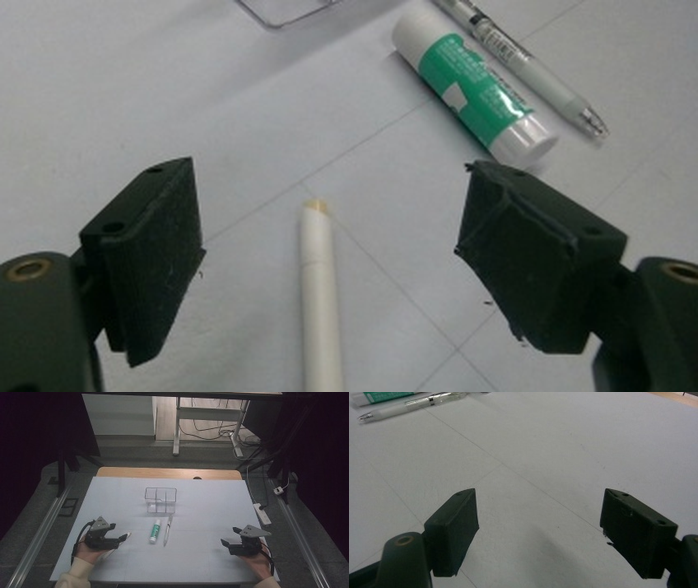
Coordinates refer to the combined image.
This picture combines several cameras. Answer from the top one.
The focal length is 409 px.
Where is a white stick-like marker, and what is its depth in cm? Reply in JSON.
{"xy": [321, 317], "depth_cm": 14.4}
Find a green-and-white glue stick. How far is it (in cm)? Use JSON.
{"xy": [473, 79], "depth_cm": 18.6}
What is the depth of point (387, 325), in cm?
15.1
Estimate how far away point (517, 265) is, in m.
0.09
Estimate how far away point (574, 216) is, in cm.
8.1
